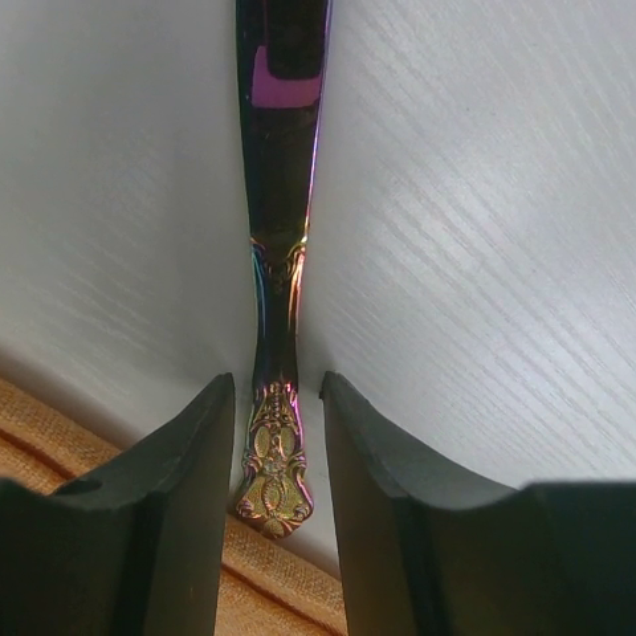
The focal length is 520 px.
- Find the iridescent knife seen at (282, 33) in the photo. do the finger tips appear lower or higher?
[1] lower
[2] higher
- 1
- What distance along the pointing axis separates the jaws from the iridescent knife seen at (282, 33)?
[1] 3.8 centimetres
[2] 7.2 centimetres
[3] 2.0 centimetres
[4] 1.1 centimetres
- 1
